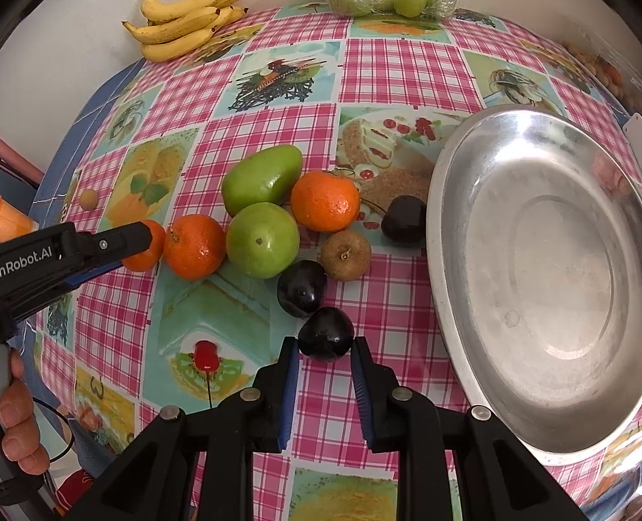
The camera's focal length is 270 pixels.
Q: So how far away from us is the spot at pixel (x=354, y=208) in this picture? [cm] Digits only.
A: 13.3
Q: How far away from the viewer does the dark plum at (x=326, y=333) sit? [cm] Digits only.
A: 11.2
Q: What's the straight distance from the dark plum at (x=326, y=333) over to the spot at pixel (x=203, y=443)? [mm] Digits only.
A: 69
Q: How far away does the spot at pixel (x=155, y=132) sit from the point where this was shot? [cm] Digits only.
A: 23.0
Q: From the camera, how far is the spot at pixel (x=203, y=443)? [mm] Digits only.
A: 61
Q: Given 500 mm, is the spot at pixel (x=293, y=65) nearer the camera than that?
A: Yes
